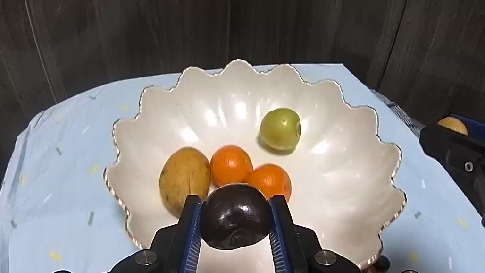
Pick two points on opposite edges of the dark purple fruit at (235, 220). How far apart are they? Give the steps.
Real size ≈ 2.5 cm
Endpoints: (226, 184), (242, 246)
Apparent size = √((242 − 226)² + (246 − 184)²) = 64 px
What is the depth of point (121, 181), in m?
0.24
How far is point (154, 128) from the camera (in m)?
0.31
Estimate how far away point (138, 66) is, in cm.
54.6
